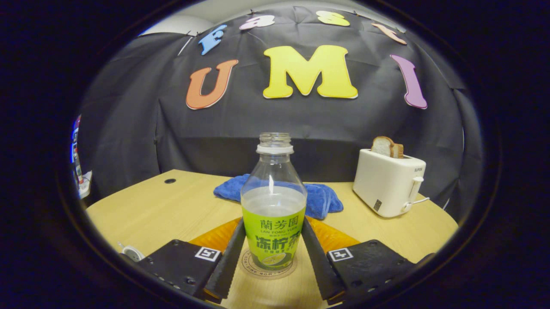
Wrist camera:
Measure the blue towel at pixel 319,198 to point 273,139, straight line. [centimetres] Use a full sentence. Measured in 3D, the distance from the blue towel at pixel 319,198 to point 273,139 is 26.5 cm.
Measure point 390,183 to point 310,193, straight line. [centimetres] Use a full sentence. Measured in 3D, the distance from point 390,183 to point 310,193 is 21.1 cm.
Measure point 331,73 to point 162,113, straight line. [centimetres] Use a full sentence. Measured in 3D, the distance from point 331,73 to point 162,113 is 105.4 cm.
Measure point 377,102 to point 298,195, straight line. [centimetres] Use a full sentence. Measured in 3D, the distance from point 377,102 to point 298,195 is 49.2 cm.
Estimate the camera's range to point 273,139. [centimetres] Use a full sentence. Point 273,139 sits 11.4 cm from the camera.
